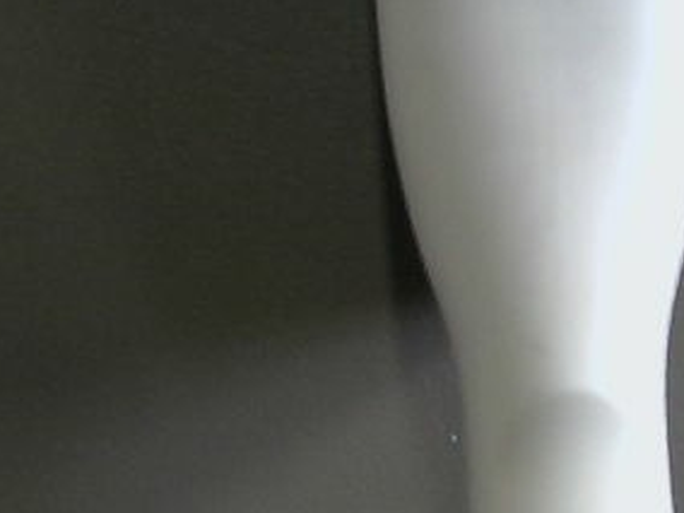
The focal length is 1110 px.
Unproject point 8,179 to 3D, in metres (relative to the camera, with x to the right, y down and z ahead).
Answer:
(-0.055, -0.013, 0.194)

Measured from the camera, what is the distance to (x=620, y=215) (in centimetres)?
12.2

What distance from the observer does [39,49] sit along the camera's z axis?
0.630 feet

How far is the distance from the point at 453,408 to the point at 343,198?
0.04 meters

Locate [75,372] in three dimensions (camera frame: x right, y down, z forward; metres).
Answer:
(-0.045, 0.020, 0.195)

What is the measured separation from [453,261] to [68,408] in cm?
9.5

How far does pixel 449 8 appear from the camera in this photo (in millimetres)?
124

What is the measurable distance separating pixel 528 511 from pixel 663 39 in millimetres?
55

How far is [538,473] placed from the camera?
11.8cm

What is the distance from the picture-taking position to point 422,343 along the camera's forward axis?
0.19 m

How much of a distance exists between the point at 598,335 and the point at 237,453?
89mm

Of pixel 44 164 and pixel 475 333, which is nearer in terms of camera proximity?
pixel 475 333

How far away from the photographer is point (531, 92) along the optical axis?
122 millimetres

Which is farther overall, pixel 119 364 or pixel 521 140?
pixel 119 364

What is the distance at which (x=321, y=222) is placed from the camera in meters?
0.19

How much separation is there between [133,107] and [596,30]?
0.09 meters

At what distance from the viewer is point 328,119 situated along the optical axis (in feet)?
0.61

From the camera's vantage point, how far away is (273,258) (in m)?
0.19

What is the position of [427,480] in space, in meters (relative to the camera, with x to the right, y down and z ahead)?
(0.015, 0.038, 0.190)

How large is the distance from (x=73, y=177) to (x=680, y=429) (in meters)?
0.11

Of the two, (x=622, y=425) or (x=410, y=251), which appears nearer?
(x=622, y=425)
